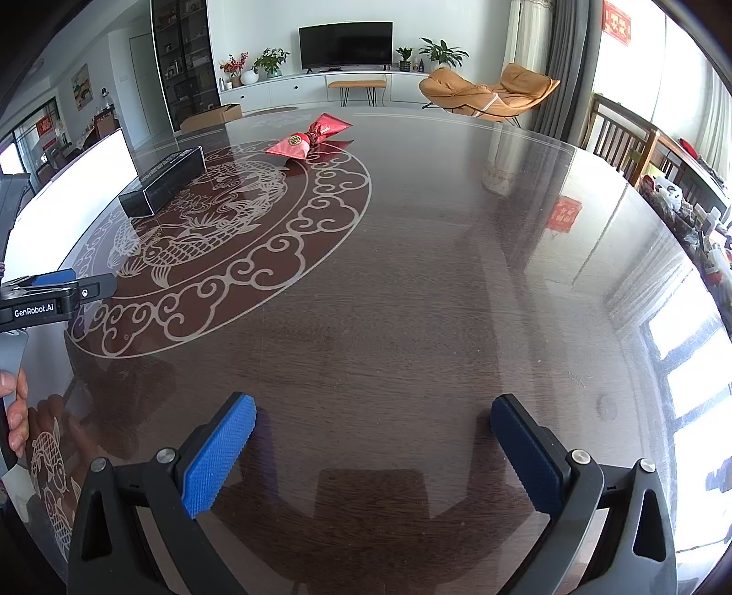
What's the depth of the spot at pixel (255, 132) in this frame? Roughly is fine.

343 millimetres

What's the camera's distance to the spot at pixel (603, 284)? Roughly is fine.

160 millimetres

At what distance from the camera does the spot at pixel (261, 250) appear? Roughly is fine.

173 millimetres

Estimate the camera's range to the spot at pixel (494, 204). Roughly is fine.

210 millimetres

What's the range from the camera to the spot at pixel (363, 360)? Roughly is fine.

128 millimetres

In this picture, how far from the camera is the spot at pixel (454, 544)? Roughly is fine.

79 millimetres

Q: distance between the spot at pixel (603, 284) and the spot at pixel (454, 544)? Roughly is fine.

200 millimetres

